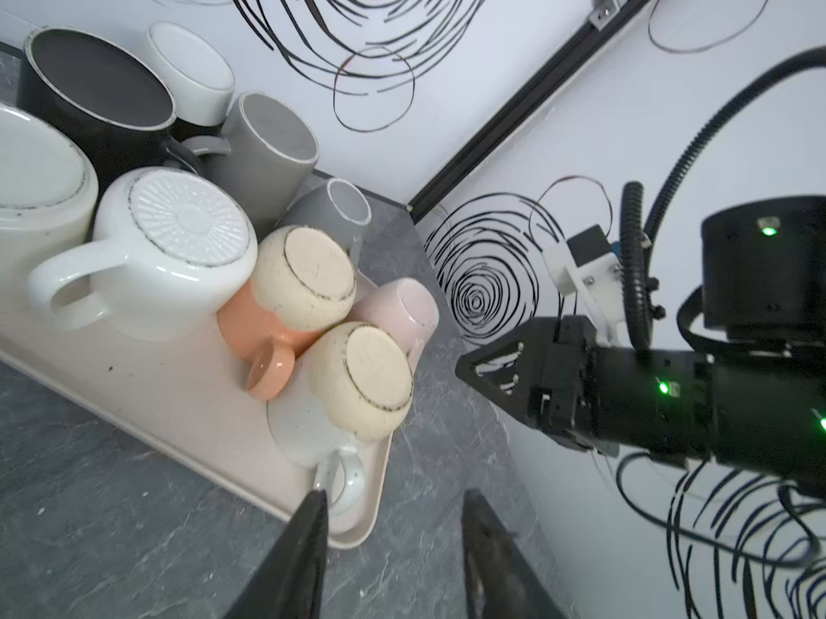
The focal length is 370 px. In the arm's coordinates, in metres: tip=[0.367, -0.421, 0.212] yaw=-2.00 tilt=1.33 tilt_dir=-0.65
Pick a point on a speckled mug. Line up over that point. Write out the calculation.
Speckled mug: pixel (356, 398)
Where the gripper would land: (142, 606)
Error right in the image ≈ 0.064 m
Error up in the image ≈ 0.101 m
Image right, in the arm's axes = (cos(yaw), sin(yaw)) = (cos(-2.00), sin(-2.00)) = (-0.416, -0.909)
Image up, in the arm's axes = (-sin(yaw), cos(yaw)) = (0.909, -0.416)
Move = error right · image right + error up · image up = 0.064 · (-0.416, -0.909) + 0.101 · (0.909, -0.416) = (0.065, -0.100) m
Target = tip + move = (0.367, -0.421) + (0.065, -0.100) = (0.432, -0.521) m
Length of the move = √(0.065² + (-0.100)²) = 0.119 m
Lined up before moving (within 0.02 m)? 0.119 ≥ 0.02, so no
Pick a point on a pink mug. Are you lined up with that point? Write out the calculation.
Pink mug: pixel (402, 313)
Where the gripper would land: (142, 606)
Error right in the image ≈ 0.101 m
Error up in the image ≈ 0.188 m
Image right, in the arm's axes = (cos(yaw), sin(yaw)) = (cos(-2.00), sin(-2.00)) = (-0.416, -0.909)
Image up, in the arm's axes = (-sin(yaw), cos(yaw)) = (0.909, -0.416)
Move = error right · image right + error up · image up = 0.101 · (-0.416, -0.909) + 0.188 · (0.909, -0.416) = (0.129, -0.170) m
Target = tip + move = (0.367, -0.421) + (0.129, -0.170) = (0.496, -0.591) m
Length of the move = √(0.129² + (-0.170)²) = 0.213 m
Lined up (within 0.02 m)? 0.213 ≥ 0.02, so no
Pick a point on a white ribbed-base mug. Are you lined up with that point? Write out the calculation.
White ribbed-base mug: pixel (179, 249)
Where the gripper would land: (142, 606)
Error right in the image ≈ -0.069 m, ignoring height (the point only appears right of the landing spot because of the viewpoint)
Error up in the image ≈ 0.146 m
Image right, in the arm's axes = (cos(yaw), sin(yaw)) = (cos(-2.00), sin(-2.00)) = (-0.416, -0.909)
Image up, in the arm's axes = (-sin(yaw), cos(yaw)) = (0.909, -0.416)
Move = error right · image right + error up · image up = -0.069 · (-0.416, -0.909) + 0.146 · (0.909, -0.416) = (0.161, 0.002) m
Target = tip + move = (0.367, -0.421) + (0.161, 0.002) = (0.528, -0.419) m
Length of the move = √(0.161² + 0.002²) = 0.161 m
Lined up (within 0.02 m)? 0.161 ≥ 0.02, so no
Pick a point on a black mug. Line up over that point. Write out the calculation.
Black mug: pixel (98, 83)
Where the gripper would land: (142, 606)
Error right in the image ≈ -0.153 m
Error up in the image ≈ 0.225 m
Image right, in the arm's axes = (cos(yaw), sin(yaw)) = (cos(-2.00), sin(-2.00)) = (-0.416, -0.909)
Image up, in the arm's axes = (-sin(yaw), cos(yaw)) = (0.909, -0.416)
Move = error right · image right + error up · image up = -0.153 · (-0.416, -0.909) + 0.225 · (0.909, -0.416) = (0.268, 0.045) m
Target = tip + move = (0.367, -0.421) + (0.268, 0.045) = (0.635, -0.376) m
Length of the move = √(0.268² + 0.045²) = 0.272 m
Lined up before moving (within 0.02 m)? 0.272 ≥ 0.02, so no
